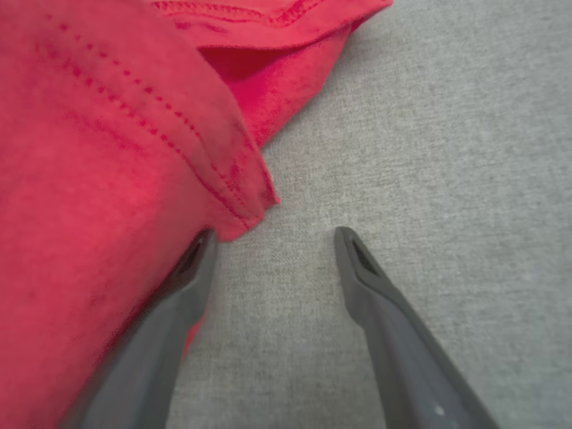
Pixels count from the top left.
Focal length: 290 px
### What depth does the camera see the spot at (497, 287) at?
Approx. 9.2 cm

### What distance is the spot at (532, 401) from the camera at?
Approx. 7.9 cm

### camera to the spot at (336, 252) distance pls
Approx. 10.1 cm

